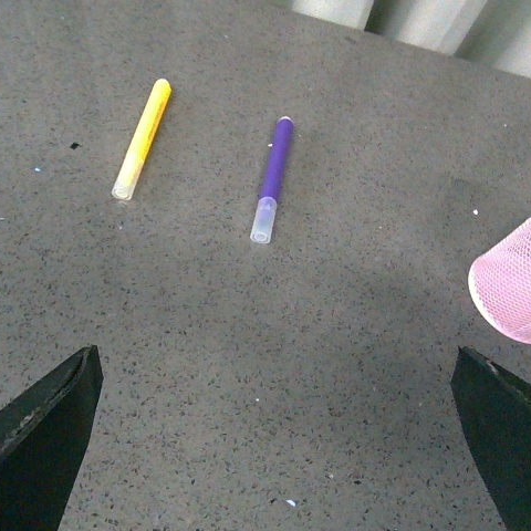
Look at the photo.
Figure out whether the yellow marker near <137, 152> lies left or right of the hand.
left
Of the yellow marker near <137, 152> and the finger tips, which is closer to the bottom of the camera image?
the finger tips
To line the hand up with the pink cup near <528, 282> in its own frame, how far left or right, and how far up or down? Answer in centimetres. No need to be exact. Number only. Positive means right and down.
(19, 8)
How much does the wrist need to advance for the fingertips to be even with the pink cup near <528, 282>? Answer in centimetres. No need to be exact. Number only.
17
